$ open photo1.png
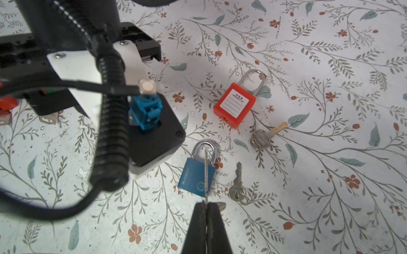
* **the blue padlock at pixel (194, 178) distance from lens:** 8.1 inches
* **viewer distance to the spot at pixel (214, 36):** 10.9 inches
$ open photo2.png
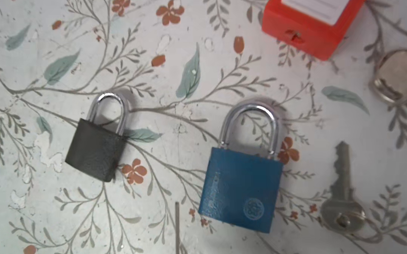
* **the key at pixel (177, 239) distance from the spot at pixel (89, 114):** 3.5 inches
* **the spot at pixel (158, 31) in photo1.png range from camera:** 11.3 inches
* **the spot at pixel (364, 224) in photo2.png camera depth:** 5.1 inches
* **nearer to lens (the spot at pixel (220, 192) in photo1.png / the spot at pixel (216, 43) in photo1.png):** the spot at pixel (220, 192) in photo1.png
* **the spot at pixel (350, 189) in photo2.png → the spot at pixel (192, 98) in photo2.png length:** 3.7 inches
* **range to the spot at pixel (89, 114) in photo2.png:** 6.1 inches
